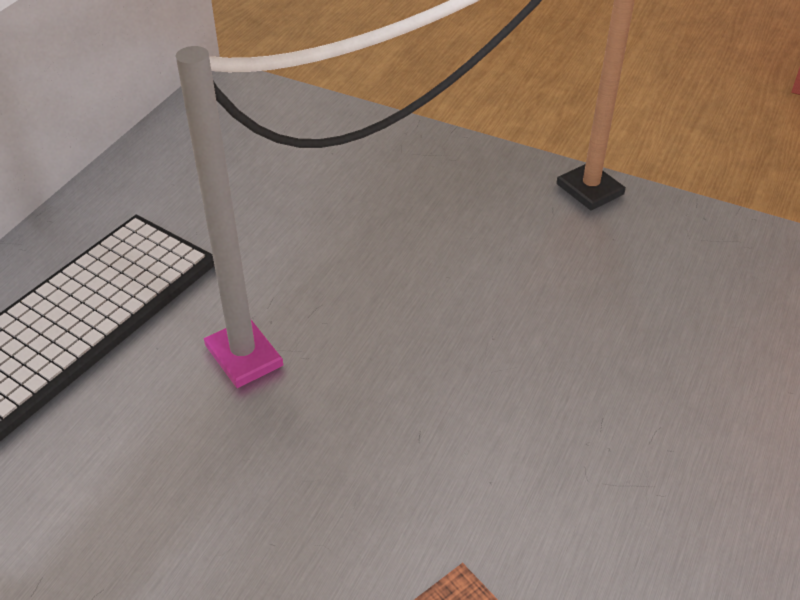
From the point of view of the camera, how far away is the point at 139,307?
103.4 centimetres

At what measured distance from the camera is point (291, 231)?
1145 millimetres

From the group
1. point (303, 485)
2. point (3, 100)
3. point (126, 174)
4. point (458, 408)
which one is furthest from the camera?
point (126, 174)

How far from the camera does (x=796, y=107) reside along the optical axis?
2.530 m

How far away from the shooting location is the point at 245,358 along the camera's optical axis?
984 millimetres

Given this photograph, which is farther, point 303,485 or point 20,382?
point 20,382

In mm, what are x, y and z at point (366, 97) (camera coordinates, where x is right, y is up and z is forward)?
(-89, 539, 2560)

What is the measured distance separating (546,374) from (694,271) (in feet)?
0.791

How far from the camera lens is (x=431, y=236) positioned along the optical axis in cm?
114.0

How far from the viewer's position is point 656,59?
2695 millimetres

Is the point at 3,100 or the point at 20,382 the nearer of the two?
the point at 20,382

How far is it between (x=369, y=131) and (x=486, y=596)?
434mm

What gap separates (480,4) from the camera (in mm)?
2913

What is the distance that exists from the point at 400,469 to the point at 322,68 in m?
1.939

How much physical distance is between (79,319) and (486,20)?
6.878ft

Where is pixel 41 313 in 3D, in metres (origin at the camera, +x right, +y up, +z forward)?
(-0.383, -0.014, 1.027)

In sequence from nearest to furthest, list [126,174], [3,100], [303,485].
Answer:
[303,485] < [3,100] < [126,174]

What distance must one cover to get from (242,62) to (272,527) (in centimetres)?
40.6

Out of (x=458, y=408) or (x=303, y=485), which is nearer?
(x=303, y=485)

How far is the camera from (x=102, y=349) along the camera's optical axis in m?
0.997

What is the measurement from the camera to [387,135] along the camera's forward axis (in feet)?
4.206

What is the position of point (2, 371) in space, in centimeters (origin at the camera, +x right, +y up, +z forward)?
(-40.2, -7.2, 97.3)

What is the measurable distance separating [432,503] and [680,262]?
0.437 metres
